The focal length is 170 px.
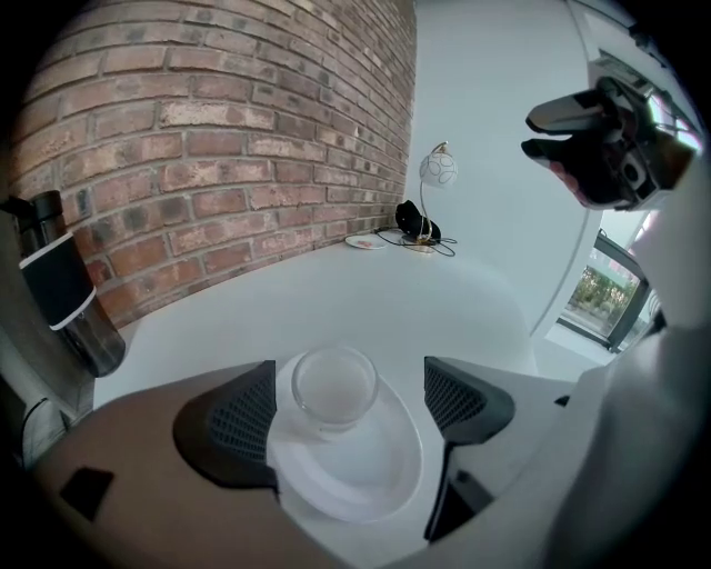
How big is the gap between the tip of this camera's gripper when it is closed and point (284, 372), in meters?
0.10

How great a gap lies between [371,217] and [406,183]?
1.360 feet

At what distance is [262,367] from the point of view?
0.07 meters

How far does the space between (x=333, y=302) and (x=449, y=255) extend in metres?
0.56

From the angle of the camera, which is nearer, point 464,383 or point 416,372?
point 464,383

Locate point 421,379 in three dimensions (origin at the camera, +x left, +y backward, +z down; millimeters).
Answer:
(-80, -179, 119)

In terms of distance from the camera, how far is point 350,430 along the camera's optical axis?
0.12 metres

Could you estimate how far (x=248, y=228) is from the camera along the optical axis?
0.33 meters

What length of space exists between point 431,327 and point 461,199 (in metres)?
0.85

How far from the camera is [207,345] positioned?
0.598 feet

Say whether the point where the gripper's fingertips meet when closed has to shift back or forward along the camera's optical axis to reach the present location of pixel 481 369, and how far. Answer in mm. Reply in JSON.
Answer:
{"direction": "back", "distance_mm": 51}

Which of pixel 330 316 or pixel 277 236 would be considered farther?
pixel 277 236

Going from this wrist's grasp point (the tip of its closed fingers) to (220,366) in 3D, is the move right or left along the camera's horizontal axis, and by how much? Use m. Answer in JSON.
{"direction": "left", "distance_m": 0.175}

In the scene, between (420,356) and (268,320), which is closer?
(420,356)

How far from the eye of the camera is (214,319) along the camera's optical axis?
0.741ft

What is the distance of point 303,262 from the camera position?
43.7cm

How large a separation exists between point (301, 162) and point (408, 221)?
557 millimetres

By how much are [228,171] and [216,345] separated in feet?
1.03

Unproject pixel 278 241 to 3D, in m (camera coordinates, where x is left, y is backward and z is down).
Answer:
(0.200, -0.407, -0.103)

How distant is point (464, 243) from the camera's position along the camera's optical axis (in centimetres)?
83.0

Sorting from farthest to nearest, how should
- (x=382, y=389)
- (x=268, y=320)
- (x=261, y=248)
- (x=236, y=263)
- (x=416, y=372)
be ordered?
1. (x=261, y=248)
2. (x=236, y=263)
3. (x=268, y=320)
4. (x=416, y=372)
5. (x=382, y=389)

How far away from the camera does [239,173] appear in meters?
0.27

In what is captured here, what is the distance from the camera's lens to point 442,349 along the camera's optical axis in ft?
0.72

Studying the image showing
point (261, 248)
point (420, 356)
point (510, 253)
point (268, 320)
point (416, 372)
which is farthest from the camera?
point (510, 253)

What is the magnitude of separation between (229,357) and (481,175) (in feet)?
3.80

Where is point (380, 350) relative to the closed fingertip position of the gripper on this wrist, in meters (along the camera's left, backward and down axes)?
(-0.026, -0.107, 0.041)

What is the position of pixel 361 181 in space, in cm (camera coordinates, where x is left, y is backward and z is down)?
(-2.5, -59.3, -38.6)
